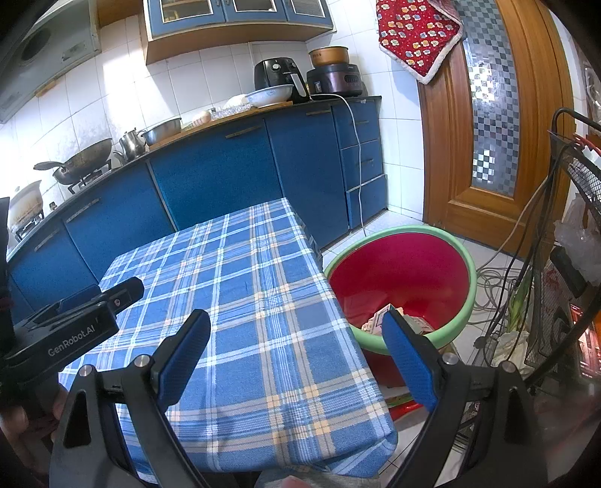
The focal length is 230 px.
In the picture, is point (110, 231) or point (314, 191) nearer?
point (110, 231)

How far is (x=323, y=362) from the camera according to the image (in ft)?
0.686

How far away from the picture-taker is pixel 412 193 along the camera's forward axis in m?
1.308

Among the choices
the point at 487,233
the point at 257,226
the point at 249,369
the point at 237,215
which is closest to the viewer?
the point at 249,369

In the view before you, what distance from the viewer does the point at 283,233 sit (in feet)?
1.437

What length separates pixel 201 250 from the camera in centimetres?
46.1

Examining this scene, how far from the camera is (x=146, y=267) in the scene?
460mm

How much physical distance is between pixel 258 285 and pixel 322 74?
120.5 cm

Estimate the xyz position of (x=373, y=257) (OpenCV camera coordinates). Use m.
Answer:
(0.147, 0.018, 0.433)

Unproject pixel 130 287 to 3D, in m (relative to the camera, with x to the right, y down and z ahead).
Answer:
(-0.132, 0.031, 0.145)

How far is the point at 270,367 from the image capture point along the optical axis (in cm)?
21.6

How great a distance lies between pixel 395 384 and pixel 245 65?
64.07 inches

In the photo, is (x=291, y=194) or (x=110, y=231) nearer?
(x=110, y=231)

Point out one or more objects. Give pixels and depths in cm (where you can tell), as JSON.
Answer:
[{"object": "wire rack", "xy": [587, 178]}, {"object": "wooden door", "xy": [488, 124]}, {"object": "blue plaid cloth", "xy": [240, 300], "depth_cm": 31.2}, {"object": "red cloth", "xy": [417, 33]}]

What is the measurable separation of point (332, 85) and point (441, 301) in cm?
115.1

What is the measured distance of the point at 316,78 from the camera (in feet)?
3.346

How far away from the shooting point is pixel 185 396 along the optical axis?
0.196 m

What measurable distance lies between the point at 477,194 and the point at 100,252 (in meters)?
1.676
